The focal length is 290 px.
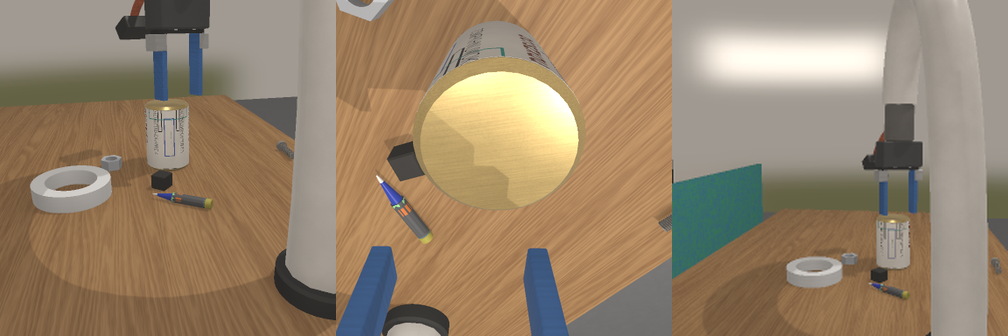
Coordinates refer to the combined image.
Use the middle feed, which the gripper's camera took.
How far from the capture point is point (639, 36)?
0.203 meters

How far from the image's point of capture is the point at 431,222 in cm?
29.3

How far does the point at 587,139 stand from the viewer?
0.246 meters

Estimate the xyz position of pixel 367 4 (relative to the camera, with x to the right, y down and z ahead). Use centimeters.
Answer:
(-8.9, -10.6, 18.1)

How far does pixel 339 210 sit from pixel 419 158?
208 mm

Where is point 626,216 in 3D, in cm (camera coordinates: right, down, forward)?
(12.2, 4.9, 29.7)

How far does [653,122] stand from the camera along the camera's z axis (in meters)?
0.240

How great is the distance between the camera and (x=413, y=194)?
272 mm

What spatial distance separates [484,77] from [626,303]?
85.53 inches

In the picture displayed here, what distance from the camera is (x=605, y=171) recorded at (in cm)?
26.5

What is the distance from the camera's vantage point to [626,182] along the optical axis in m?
0.273

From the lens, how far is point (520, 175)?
12.9cm

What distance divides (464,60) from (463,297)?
33.4cm

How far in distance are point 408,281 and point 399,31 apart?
0.282 m

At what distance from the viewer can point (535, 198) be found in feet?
0.448

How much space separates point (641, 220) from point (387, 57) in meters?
0.276

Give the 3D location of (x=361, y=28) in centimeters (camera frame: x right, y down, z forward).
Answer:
(-9.8, -9.5, 19.1)
